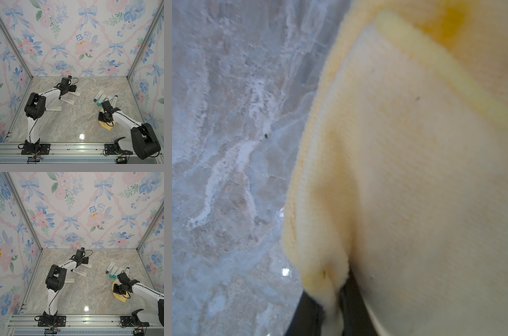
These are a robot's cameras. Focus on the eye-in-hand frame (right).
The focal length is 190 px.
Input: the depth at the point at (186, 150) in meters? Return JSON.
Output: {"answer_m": 0.122}
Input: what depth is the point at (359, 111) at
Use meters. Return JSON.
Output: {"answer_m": 0.075}
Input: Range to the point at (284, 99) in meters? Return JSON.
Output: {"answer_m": 0.096}
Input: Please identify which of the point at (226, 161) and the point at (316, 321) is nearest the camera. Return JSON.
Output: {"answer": "point at (316, 321)"}
